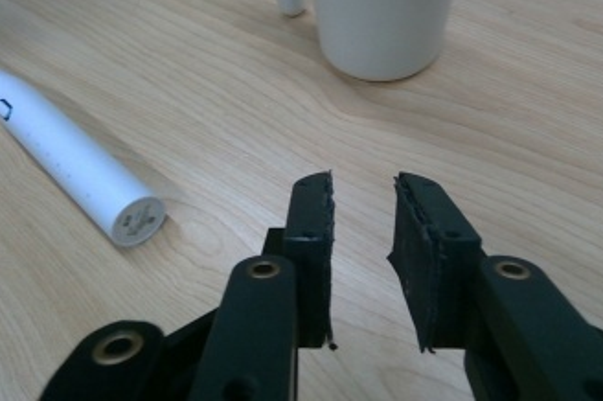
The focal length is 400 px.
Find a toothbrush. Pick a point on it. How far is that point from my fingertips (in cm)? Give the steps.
Where the fingertips would meet: pixel (360, 203), depth ≈ 11.2 cm
Toothbrush: pixel (111, 194), depth ≈ 16.3 cm
Forward = object depth - fingertip depth = 16.3 - 11.2 = 5.1 cm
Right of the fingertips ≈ -9.8 cm
Down from the fingertips ≈ -0.1 cm
Total distance = sqrt(forward^2 + right^2 + down^2) = sqrt(5.1^2 + (-9.8)^2 + (-0.1)^2) = 11.0 cm
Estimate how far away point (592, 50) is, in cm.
21.8
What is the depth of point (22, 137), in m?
0.19
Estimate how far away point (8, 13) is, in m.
0.29
